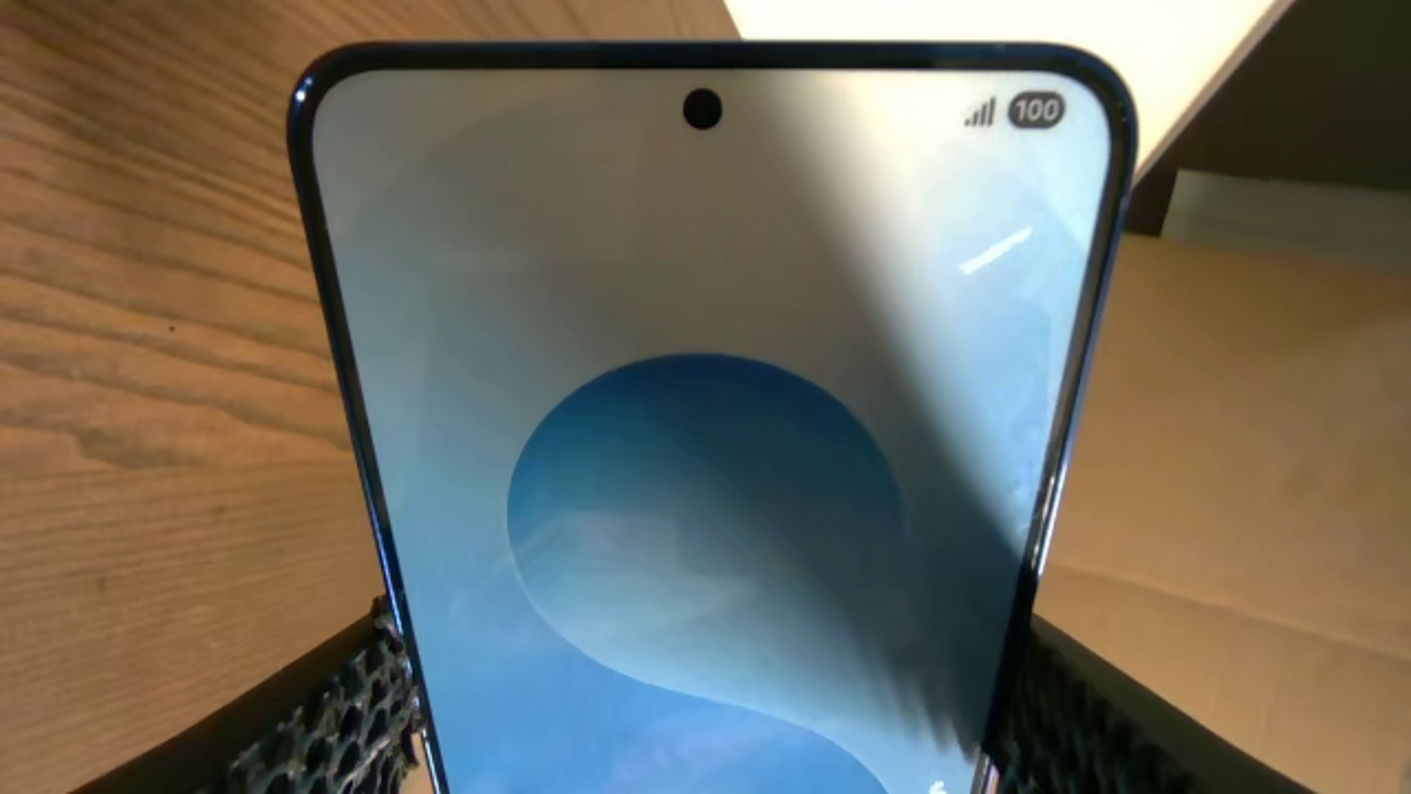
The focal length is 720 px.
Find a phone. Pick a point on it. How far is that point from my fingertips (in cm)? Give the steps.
Where the fingertips would meet: pixel (704, 651), depth ≈ 9.5 cm
Phone: pixel (713, 265), depth ≈ 6.9 cm
Ahead = object depth - fingertip depth = 6.9 - 9.5 = -2.6 cm
Right of the fingertips ≈ 0.1 cm
Down from the fingertips ≈ -4.6 cm
Straight-line distance = sqrt(ahead^2 + right^2 + down^2) = sqrt((-2.6)^2 + 0.1^2 + (-4.6)^2) = 5.3 cm
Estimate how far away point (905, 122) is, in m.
0.063
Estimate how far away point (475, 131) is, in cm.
6.5
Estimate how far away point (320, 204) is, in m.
0.068
